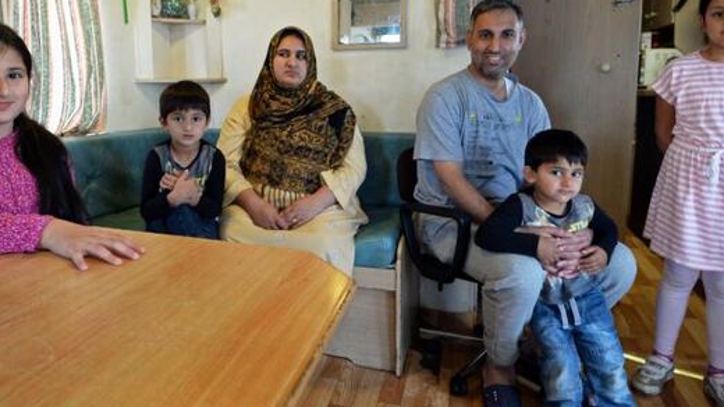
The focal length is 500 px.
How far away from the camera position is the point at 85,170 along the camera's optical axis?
6.72 ft

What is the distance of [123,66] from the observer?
2.57 meters

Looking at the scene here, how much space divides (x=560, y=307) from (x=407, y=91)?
1.51m

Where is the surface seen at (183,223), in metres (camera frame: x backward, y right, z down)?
(-1.65, -0.62, 0.07)

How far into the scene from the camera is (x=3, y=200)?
970mm

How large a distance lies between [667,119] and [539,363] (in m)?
0.93

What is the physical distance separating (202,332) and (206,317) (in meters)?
0.03

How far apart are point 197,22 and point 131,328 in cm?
274

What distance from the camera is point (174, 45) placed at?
2.89 metres

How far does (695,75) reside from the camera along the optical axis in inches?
66.7

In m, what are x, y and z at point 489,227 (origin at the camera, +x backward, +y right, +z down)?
(-1.59, 0.37, 0.07)

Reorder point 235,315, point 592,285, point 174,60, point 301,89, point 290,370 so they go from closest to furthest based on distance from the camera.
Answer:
point 290,370, point 235,315, point 592,285, point 301,89, point 174,60

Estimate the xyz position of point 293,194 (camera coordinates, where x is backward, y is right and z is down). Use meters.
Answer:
(-1.95, -0.28, -0.04)

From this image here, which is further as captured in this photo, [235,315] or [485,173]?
[485,173]

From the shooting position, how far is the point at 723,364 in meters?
1.82

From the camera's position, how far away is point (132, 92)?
2662 mm

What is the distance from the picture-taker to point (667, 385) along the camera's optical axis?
75.6 inches

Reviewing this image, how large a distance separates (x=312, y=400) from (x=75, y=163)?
4.46ft

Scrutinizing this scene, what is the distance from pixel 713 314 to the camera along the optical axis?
1.81m

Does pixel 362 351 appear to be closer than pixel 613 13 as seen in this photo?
Yes

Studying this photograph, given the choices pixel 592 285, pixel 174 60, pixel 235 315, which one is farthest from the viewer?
pixel 174 60

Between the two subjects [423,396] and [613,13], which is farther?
[613,13]

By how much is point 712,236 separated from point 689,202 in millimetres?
115
